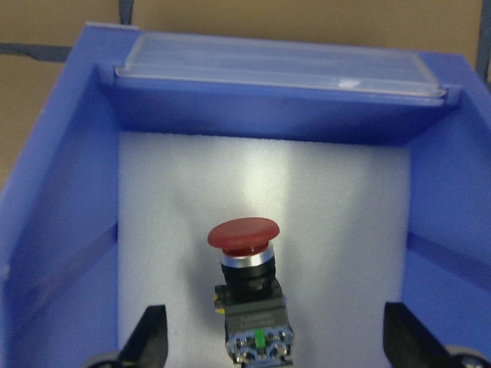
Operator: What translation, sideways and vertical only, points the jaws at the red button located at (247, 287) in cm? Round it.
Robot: left 1 centimeter, then up 0 centimeters
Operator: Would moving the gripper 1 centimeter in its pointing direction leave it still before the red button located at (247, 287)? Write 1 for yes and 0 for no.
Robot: 1
